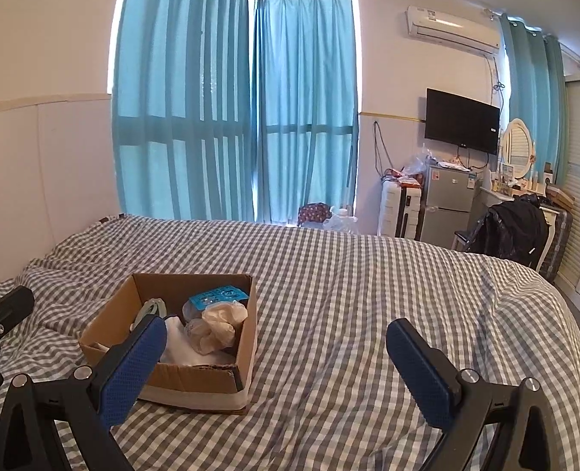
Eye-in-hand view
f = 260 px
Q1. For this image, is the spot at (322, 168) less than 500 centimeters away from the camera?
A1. Yes

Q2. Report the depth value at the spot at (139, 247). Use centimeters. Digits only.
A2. 65.9

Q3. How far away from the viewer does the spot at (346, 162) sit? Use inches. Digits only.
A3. 89.5

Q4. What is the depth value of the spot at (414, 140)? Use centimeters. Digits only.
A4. 194.0

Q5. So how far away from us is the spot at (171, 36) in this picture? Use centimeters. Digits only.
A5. 98.2

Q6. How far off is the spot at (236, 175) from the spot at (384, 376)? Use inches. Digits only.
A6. 75.6

